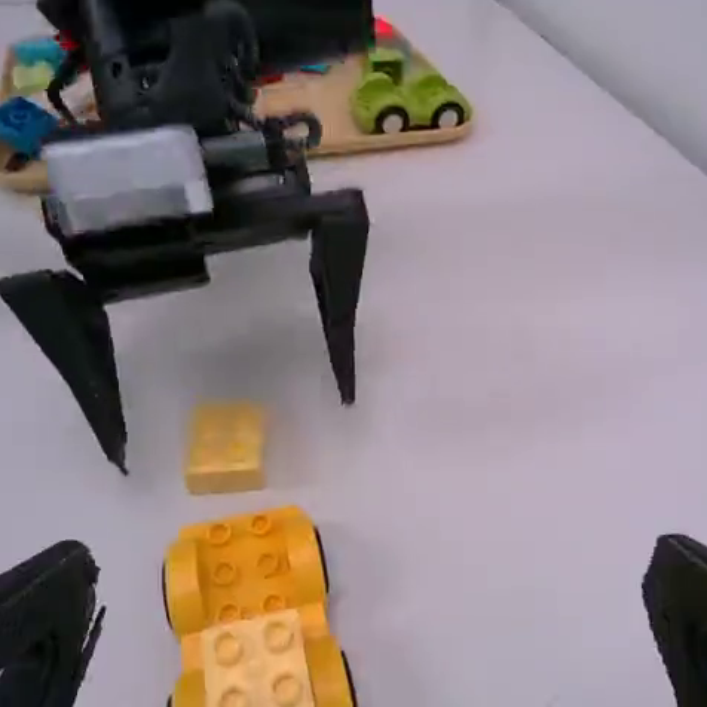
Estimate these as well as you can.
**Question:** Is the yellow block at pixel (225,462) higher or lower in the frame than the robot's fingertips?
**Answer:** Higher.

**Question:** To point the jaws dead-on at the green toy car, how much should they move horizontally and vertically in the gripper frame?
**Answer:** 0.6 inches right / 2.1 inches up.

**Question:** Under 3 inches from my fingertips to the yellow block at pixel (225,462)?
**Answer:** No.

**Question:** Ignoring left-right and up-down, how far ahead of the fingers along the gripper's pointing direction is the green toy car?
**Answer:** Approximately 17.1 inches.

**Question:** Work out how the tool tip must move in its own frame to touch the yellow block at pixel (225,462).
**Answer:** 2.6 inches left / 3.2 inches down / 5.5 inches forward.

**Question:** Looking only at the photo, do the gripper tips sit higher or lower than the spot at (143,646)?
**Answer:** Higher.

